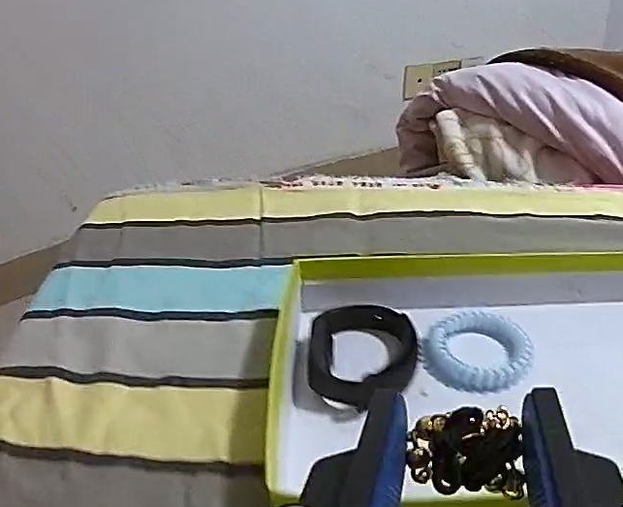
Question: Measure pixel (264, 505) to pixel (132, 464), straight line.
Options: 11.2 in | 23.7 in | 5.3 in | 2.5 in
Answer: 2.5 in

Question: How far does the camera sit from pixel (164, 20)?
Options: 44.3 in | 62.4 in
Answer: 44.3 in

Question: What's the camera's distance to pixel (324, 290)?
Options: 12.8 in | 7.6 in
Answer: 12.8 in

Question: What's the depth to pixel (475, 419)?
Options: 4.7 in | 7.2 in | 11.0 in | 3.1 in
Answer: 4.7 in

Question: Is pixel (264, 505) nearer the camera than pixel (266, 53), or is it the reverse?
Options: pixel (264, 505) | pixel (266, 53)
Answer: pixel (264, 505)

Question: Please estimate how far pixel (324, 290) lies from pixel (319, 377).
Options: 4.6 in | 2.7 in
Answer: 2.7 in

